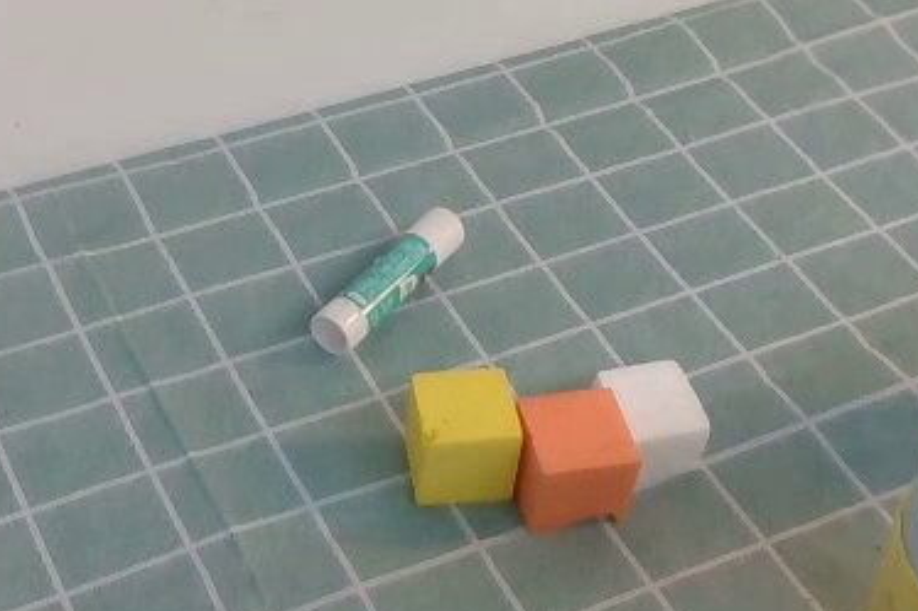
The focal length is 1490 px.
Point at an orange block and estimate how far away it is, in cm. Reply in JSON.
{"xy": [580, 462], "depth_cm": 50.6}
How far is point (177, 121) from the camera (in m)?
0.65
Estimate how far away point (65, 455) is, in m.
0.55
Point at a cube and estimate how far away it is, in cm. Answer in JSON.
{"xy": [661, 408], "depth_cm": 53.3}
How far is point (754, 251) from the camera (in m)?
0.63
